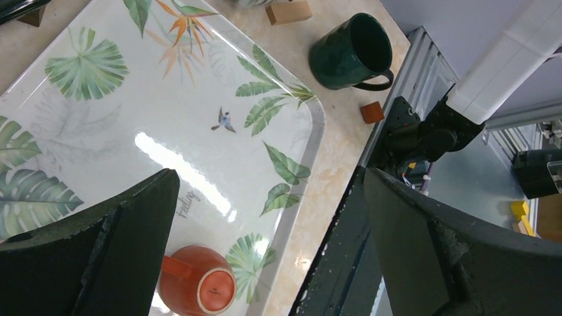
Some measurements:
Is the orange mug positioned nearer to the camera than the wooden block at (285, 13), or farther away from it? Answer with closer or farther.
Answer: closer
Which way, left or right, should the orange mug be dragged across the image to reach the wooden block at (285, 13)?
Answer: right
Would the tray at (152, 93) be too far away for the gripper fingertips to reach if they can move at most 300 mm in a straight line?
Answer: nope
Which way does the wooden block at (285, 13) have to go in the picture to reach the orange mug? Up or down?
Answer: down
